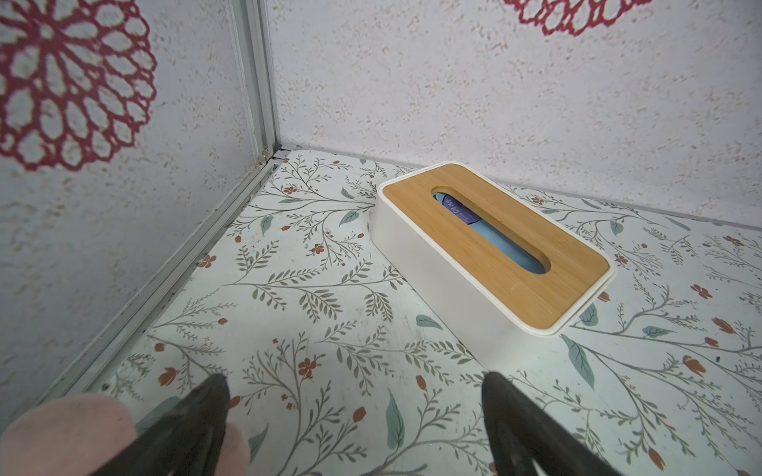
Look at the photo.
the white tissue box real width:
0.121 metres.
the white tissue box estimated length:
0.173 metres.
